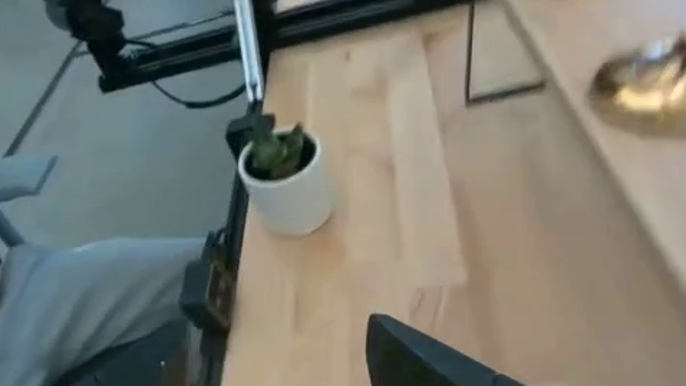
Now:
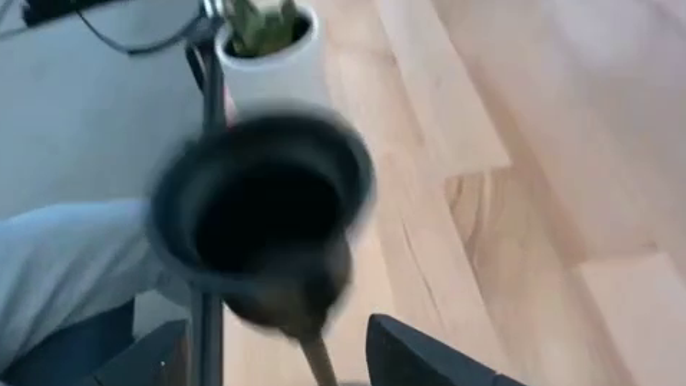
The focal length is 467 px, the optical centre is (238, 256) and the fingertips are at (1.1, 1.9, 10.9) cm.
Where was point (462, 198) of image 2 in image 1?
[422, 307]
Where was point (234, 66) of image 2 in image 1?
[250, 182]
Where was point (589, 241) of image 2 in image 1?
[509, 360]
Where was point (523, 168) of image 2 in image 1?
[475, 289]
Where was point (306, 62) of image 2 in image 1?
[310, 178]
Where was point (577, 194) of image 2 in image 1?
[512, 319]
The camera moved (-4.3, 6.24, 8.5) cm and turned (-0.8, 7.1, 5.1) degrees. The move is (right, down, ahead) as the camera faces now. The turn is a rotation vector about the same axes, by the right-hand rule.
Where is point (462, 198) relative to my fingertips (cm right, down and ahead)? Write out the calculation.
Match in image 1: (422, 307)
Lens distortion: small
Corrected for the turn = (422, 307) rotated by (0.8, -7.1, -5.1) degrees = (361, 285)
Shift in x = 361 - 462 = -101 px
Pixels from centre = 361 - 238 = 123 px
Depth = (focal length * move right - pixels from centre * move ahead) / shift = (467 * (-4.3) - 123 * 8.5) / (-101) = (-2008.1 - 1045.5) / (-101) = -3053.6 / (-101) = 30.2 cm
Right of the camera: about 14.7 cm
Down from the camera: about -3.8 cm
From the fingertips = (right, down, depth) - fingertips = (14.7, -3.8, 30.2) - (1.1, 1.9, 10.9) = (13.6, -5.7, 19.3) cm
If I closed now, would that point be between the fingertips? no
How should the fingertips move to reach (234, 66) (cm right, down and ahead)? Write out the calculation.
Match in image 1: (250, 182)
Lens distortion: small
Corrected for the turn = (250, 182) rotated by (0.8, -7.1, -5.1) degrees = (185, 177)
Shift in y = 177 - 66 = 111 px
Pixels from centre = 177 - 256 = -79 px
Depth = (focal length * move down - pixels from centre * move ahead) / shift = (467 * 6.24 - (-79) * 8.5) / 111 = (2914.08 - (-671.5)) / 111 = 3585.58 / 111 = 32.3 cm
Right of the camera = (x - centre x) * depth / focal length = (234 - 238) * 32.3 / 467 = -0.3 cm
Down from the camera = (y - centre y) * depth / focal length = (66 - 256) * 32.3 / 467 = -13.1 cm
From the fingertips = (right, down, depth) - fingertips = (-0.3, -13.1, 32.3) - (1.1, 1.9, 10.9) = (-1.4, -15.0, 21.4) cm
If I closed now, would that point be between the fingertips? no
